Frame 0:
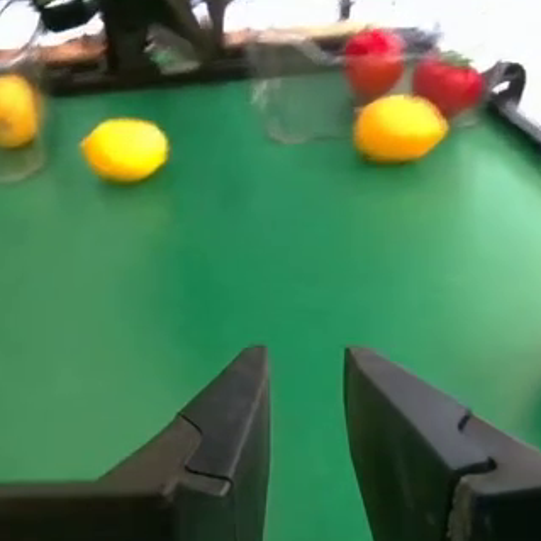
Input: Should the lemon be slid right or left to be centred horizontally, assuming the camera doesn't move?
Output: left
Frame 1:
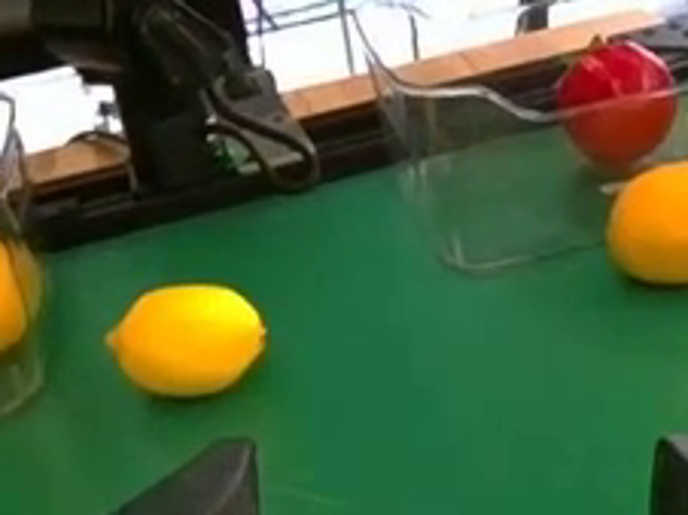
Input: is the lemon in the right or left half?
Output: left
